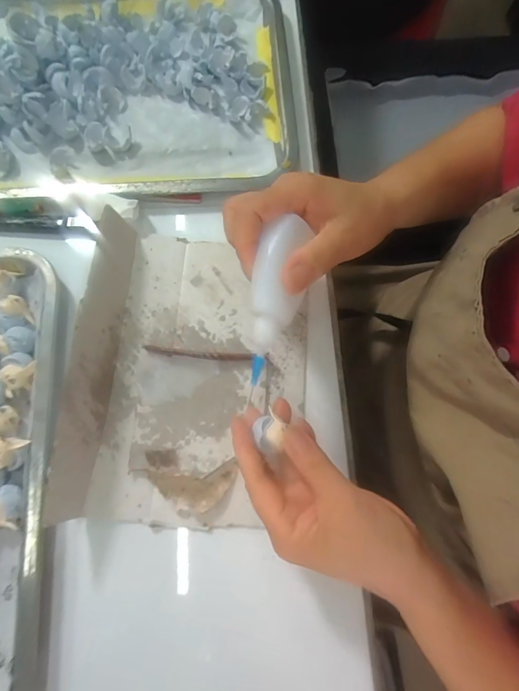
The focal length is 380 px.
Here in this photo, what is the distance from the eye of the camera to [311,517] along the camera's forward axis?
23.4 centimetres

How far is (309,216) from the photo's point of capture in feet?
0.78

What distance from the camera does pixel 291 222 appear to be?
23.4 cm

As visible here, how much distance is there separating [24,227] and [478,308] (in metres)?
0.37

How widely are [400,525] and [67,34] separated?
0.50 m

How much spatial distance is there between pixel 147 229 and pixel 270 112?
0.17 metres

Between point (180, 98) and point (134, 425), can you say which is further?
point (180, 98)

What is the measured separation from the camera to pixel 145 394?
301 millimetres

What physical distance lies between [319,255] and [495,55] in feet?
2.39

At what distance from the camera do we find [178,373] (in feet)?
1.00

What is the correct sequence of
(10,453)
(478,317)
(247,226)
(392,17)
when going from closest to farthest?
(478,317)
(247,226)
(10,453)
(392,17)

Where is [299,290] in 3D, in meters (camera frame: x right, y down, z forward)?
(0.023, -0.032, 0.225)

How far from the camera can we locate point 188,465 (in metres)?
0.29

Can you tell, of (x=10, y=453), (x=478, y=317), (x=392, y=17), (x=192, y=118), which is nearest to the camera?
(x=478, y=317)

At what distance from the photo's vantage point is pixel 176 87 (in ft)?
1.23

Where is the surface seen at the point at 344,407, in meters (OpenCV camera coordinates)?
(0.069, 0.051, 0.320)

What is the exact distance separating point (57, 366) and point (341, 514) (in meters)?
0.23

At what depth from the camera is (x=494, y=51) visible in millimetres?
667

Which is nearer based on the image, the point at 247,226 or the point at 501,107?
the point at 247,226

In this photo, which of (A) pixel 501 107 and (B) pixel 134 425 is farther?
(A) pixel 501 107

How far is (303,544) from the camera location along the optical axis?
8.91 inches

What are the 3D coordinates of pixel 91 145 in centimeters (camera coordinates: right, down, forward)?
(-16.2, -19.2, 35.5)

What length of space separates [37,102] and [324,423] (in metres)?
0.39
